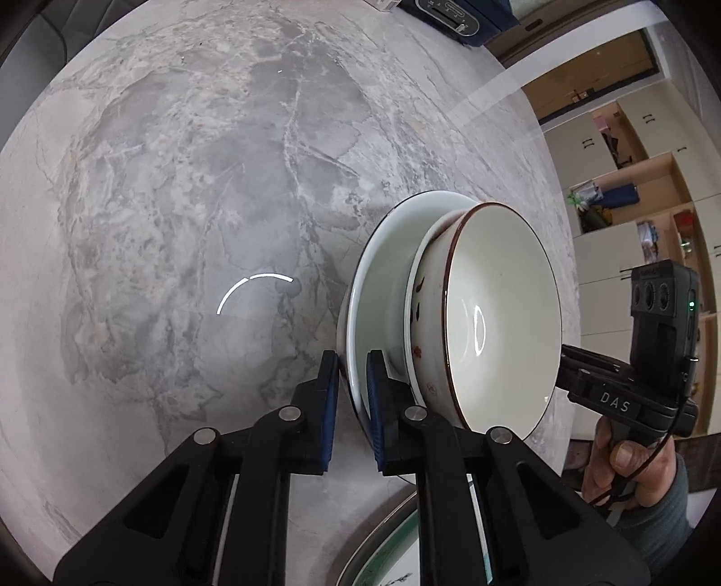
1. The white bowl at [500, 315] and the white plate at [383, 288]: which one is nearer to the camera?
the white plate
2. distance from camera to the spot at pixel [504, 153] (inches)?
around 13.1 inches
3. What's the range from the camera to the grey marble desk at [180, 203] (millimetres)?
around 126 millimetres
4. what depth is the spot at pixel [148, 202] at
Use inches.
around 4.6 inches
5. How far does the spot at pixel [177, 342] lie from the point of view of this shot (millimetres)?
around 117 millimetres
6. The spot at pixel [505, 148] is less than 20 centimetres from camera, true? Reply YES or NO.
NO
